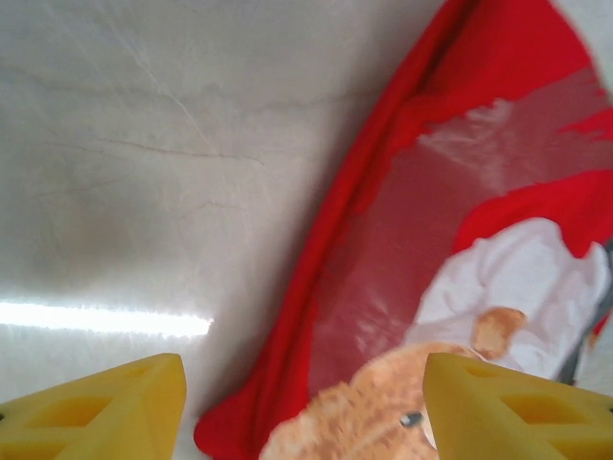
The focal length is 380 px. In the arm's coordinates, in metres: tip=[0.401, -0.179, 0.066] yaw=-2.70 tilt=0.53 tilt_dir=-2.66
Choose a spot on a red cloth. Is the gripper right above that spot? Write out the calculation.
Red cloth: pixel (484, 50)
Where the gripper would land: (234, 286)
Error right in the image ≈ 0.068 m
Error up in the image ≈ 0.073 m
Image right, in the arm's axes = (cos(yaw), sin(yaw)) = (cos(-2.70), sin(-2.70)) = (-0.904, -0.427)
Image up, in the arm's axes = (-sin(yaw), cos(yaw)) = (0.427, -0.904)
Move = error right · image right + error up · image up = 0.068 · (-0.904, -0.427) + 0.073 · (0.427, -0.904) = (-0.030, -0.095) m
New position = tip + move = (0.401, -0.179) + (-0.030, -0.095) = (0.371, -0.274) m
Distance to move = √((-0.030)² + (-0.095)²) = 0.100 m
Lined up (within 0.02 m)? 0.100 ≥ 0.02, so no
